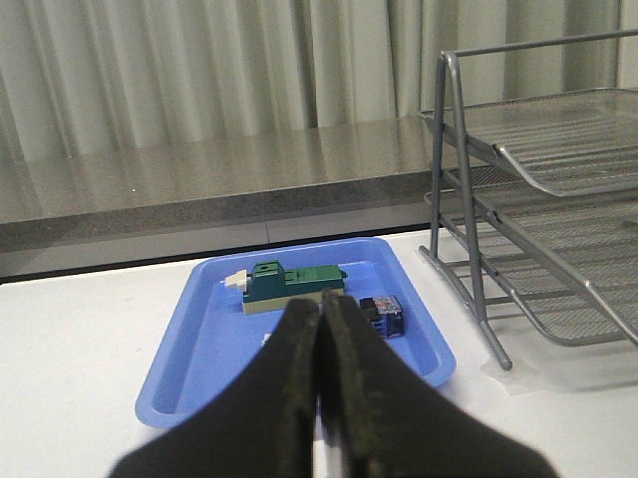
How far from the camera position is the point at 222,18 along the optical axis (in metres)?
1.12

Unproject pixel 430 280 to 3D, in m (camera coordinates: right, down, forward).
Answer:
(0.136, 0.079, 0.605)

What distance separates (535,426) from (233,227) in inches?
19.86

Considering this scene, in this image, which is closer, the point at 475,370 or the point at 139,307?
the point at 475,370

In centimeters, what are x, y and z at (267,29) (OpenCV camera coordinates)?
(-12.1, -43.4, 113.6)

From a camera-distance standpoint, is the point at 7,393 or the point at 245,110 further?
the point at 245,110

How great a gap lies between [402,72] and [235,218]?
2.110 ft

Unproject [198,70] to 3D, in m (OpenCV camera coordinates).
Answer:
(-0.283, -0.344, 1.151)

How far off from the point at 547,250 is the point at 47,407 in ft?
1.48

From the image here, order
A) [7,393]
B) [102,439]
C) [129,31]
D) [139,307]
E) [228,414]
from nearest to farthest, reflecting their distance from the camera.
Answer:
1. [228,414]
2. [102,439]
3. [7,393]
4. [139,307]
5. [129,31]

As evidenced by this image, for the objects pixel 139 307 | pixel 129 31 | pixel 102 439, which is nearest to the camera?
pixel 102 439

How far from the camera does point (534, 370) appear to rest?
16.71 inches

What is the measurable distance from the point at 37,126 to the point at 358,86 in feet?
2.53

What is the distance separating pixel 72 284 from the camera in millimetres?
716

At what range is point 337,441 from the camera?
0.08 m

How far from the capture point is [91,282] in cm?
71.6

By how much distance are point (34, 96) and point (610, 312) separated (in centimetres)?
125.7

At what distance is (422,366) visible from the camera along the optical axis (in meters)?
0.43

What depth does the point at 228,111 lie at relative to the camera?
1.20m

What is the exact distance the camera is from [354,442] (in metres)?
0.07

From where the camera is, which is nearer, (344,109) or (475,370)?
(475,370)

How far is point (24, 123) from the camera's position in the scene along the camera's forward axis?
115.9 centimetres

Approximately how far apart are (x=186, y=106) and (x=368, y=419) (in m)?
1.18
